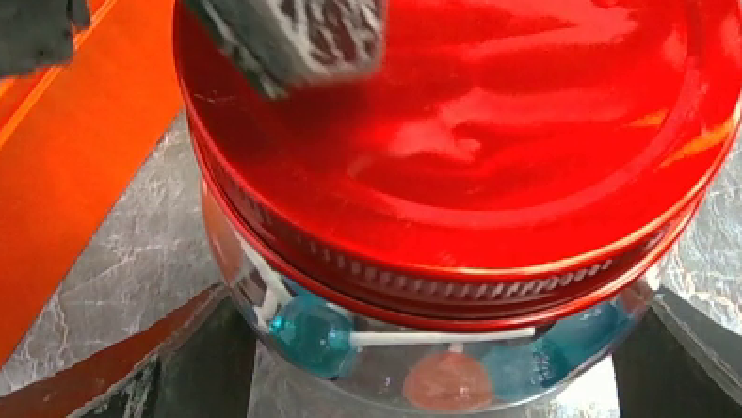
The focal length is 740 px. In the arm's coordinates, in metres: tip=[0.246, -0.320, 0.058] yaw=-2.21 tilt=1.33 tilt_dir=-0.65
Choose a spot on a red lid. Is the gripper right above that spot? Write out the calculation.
Red lid: at (550, 108)
Going straight down, the gripper lands at: (438, 287)
Error right in the image ≈ 0.010 m
Error up in the image ≈ -0.009 m, ignoring height (the point only appears above the landing spot because of the viewpoint)
Image right, in the arm's axes = (cos(yaw), sin(yaw)) = (cos(-2.21), sin(-2.21)) = (-0.597, -0.803)
Image up, in the arm's axes = (-sin(yaw), cos(yaw)) = (0.803, -0.597)
Move = error right × image right + error up × image up = 0.010 × (-0.597, -0.803) + (-0.009) × (0.803, -0.597) = (-0.013, -0.003) m
Target = tip + move = (0.246, -0.320) + (-0.013, -0.003) = (0.233, -0.323) m
Distance to move = √((-0.013)² + (-0.003)²) = 0.013 m
Lined up (within 0.02 m)? 0.013 < 0.02, so yes
